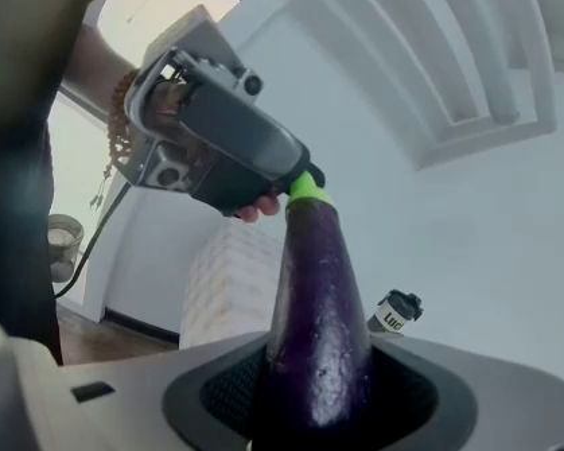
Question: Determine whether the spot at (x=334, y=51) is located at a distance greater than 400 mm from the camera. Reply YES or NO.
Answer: YES

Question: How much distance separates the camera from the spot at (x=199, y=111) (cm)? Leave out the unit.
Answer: 8.7

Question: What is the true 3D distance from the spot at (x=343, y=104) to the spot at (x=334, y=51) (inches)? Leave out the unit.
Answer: 9.0

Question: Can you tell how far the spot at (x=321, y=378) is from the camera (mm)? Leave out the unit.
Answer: 67

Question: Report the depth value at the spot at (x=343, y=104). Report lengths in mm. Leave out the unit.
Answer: 758

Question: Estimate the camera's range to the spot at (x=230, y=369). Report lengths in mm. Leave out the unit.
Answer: 69

